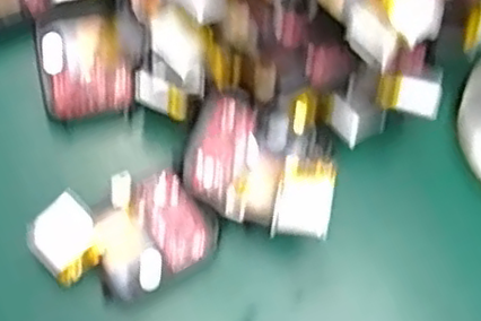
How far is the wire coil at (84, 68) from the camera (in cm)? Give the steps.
Edges: (77, 16), (93, 118)
Actual size ~ 4.0 cm
Apparent size = sqrt((93 - 77)**2 + (118 - 16)**2) = 103 px
Focal length ~ 760 px
Depth = focal length * actual size / apparent size = 760 * 4.0 / 103 = 29.5 cm
